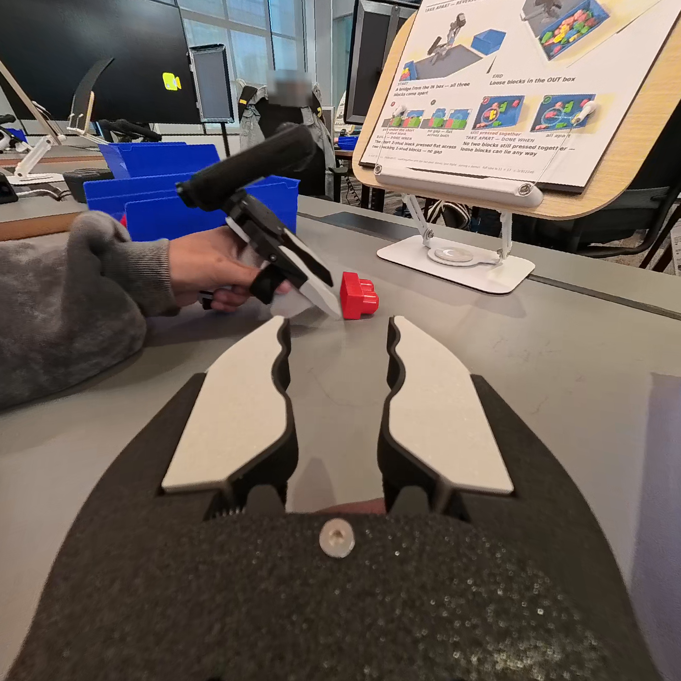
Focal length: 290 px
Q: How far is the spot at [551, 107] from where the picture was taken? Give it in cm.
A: 29.8
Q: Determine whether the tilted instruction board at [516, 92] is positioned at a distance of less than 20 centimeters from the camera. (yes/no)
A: No
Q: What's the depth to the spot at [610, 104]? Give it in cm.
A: 27.1
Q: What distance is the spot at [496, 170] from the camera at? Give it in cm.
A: 32.3
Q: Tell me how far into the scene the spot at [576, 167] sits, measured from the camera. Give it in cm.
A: 28.3
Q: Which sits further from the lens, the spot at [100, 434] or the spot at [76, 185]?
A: spot at [76, 185]
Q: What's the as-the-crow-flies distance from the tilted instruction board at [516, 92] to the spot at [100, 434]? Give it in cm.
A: 51.6
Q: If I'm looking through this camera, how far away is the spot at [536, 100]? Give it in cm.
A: 30.6
